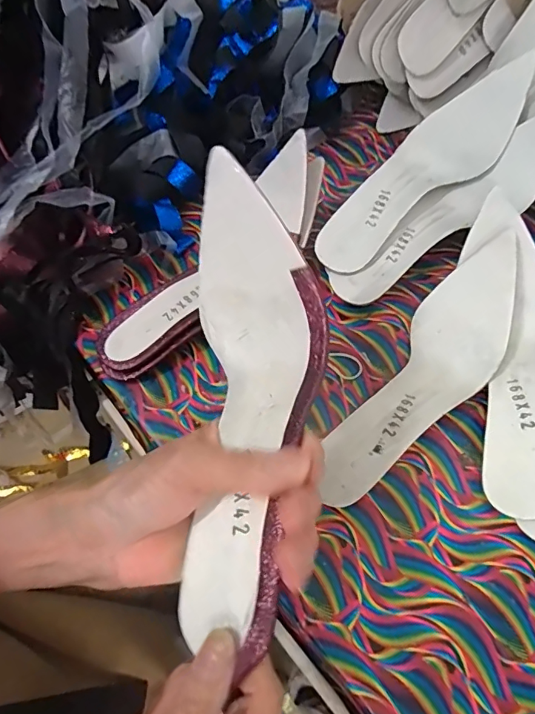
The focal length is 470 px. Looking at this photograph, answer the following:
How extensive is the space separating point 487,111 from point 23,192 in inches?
16.77

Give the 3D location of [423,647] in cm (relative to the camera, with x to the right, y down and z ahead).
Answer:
(10.3, 19.2, 29.8)

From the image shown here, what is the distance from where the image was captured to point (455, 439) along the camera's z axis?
367mm

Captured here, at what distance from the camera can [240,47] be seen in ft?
1.70

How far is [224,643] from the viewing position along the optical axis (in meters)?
0.20

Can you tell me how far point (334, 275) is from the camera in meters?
0.43

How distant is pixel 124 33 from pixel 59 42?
4.39 inches

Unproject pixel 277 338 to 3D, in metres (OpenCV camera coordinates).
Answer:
(0.006, -0.010, 0.268)

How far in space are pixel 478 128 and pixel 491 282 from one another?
171 millimetres

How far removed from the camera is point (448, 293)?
409 millimetres

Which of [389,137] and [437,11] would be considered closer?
[437,11]

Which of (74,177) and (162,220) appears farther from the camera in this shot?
(162,220)

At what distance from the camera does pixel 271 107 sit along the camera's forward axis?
0.51 metres

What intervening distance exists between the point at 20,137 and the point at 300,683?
0.91 meters

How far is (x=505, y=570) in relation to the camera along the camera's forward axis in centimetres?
32.0

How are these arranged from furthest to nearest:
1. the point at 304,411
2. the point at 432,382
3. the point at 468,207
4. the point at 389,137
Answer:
the point at 389,137, the point at 468,207, the point at 432,382, the point at 304,411

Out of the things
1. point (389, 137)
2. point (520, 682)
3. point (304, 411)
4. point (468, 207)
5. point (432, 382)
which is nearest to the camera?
point (304, 411)

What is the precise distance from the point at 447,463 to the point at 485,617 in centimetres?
10.8

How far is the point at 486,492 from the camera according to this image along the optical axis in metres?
0.34

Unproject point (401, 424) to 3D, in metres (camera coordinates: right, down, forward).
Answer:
(0.103, 0.052, 0.354)

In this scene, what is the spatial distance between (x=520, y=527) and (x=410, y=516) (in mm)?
79

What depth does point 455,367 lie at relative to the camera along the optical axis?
0.39 metres
